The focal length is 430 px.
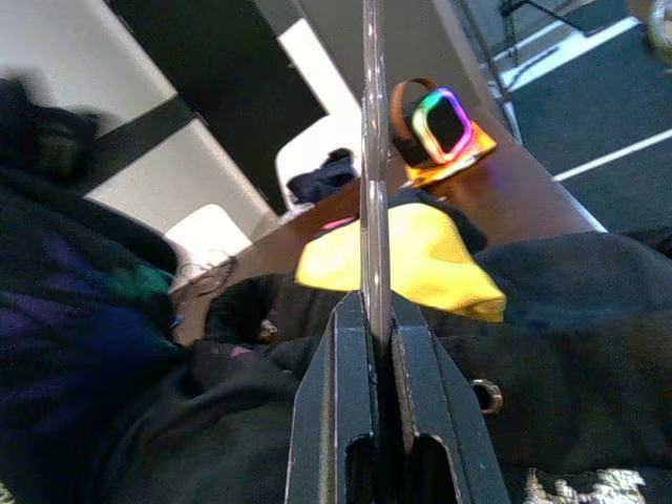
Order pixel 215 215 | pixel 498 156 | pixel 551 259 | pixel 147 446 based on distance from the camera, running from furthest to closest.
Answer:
pixel 215 215 → pixel 498 156 → pixel 551 259 → pixel 147 446

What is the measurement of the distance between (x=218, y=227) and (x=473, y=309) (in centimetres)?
87.7

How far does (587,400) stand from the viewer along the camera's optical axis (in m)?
0.142

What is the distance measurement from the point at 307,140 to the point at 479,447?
122.9 centimetres

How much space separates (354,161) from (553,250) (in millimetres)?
829

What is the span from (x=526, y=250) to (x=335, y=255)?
0.146 meters

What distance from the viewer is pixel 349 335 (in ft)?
0.279

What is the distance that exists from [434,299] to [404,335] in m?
0.124

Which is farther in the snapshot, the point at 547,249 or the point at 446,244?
the point at 547,249

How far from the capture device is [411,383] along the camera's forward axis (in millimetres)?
74

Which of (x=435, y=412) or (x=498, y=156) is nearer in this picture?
(x=435, y=412)

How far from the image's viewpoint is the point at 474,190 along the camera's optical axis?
48.0 cm

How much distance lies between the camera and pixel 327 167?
3.564 feet

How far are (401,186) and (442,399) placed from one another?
1.832 feet

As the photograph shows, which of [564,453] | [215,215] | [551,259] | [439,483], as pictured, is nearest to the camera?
[439,483]

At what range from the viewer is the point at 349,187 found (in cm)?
75.0

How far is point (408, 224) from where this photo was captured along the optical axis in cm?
22.3

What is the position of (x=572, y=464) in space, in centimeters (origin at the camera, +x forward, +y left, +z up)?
(13.8, -7.7, -6.8)

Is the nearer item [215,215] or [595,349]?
[595,349]

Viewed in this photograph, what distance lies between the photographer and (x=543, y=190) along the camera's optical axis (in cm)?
40.0

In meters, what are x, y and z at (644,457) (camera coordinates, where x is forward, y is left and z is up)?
(0.133, -0.096, -0.063)

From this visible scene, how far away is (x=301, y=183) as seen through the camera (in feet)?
3.567

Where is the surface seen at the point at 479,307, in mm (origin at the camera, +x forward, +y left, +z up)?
(203, -69, -27)
